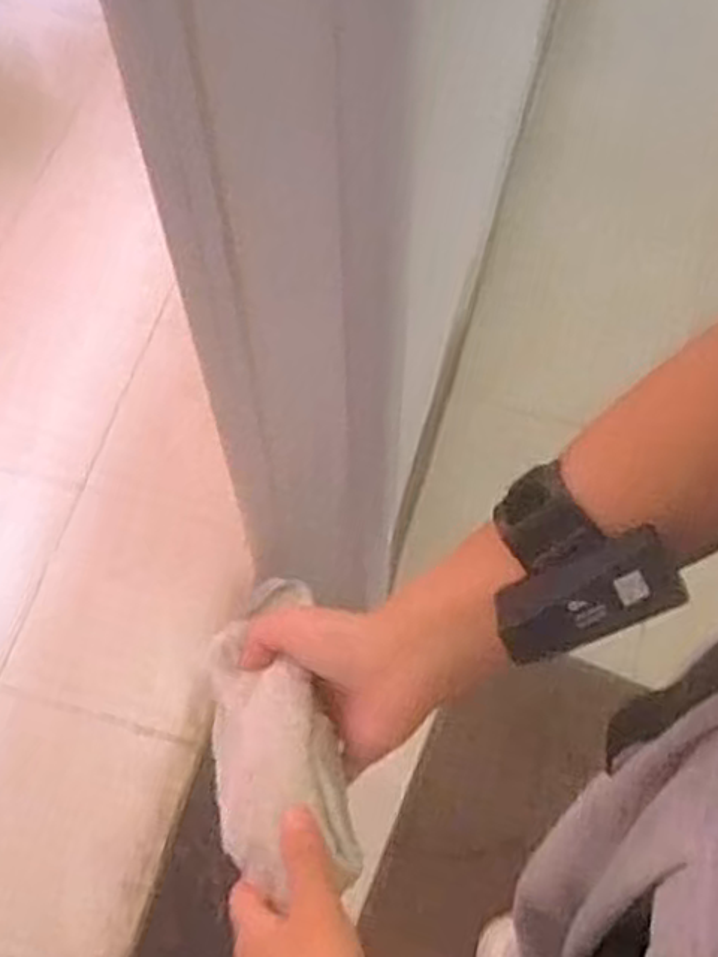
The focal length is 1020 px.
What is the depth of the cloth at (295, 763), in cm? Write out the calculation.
Edge pixels: (281, 579), (341, 891)
True size ~ 16.0 cm
Size in pixels = sqrt((341 - 281)**2 + (891 - 579)**2) = 318 px
Depth = focal length * true size / size in pixels = 1020 * 16.0 / 318 = 51.3 cm
